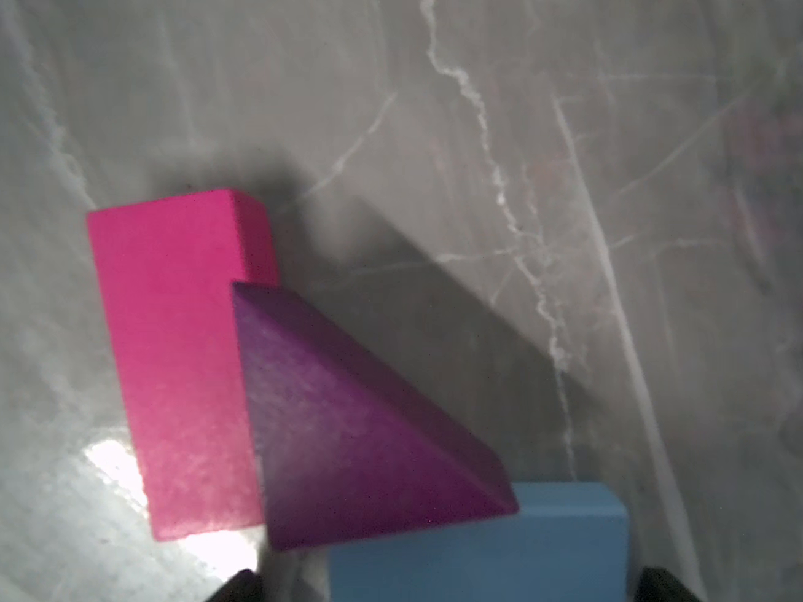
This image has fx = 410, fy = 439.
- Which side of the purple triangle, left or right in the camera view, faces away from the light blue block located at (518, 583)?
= left
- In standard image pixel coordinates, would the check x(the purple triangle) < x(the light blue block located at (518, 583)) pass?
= yes
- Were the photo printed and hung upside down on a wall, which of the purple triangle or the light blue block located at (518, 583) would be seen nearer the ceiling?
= the light blue block
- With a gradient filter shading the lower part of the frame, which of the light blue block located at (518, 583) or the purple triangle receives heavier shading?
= the light blue block
